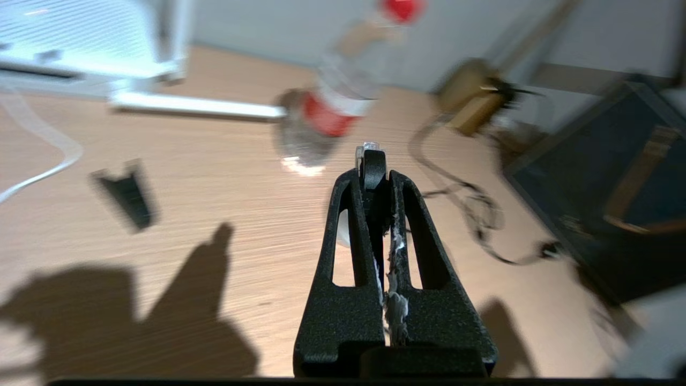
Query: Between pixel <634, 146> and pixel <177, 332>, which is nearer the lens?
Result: pixel <177, 332>
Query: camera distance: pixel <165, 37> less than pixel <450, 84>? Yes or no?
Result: yes
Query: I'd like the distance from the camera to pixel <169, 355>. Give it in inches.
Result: 10.3 inches
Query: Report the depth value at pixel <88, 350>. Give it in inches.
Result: 9.5 inches
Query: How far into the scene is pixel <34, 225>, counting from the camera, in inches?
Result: 10.3 inches
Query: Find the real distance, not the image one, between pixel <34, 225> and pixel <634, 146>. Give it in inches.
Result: 29.4 inches
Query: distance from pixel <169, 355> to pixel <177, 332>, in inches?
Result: 0.7 inches
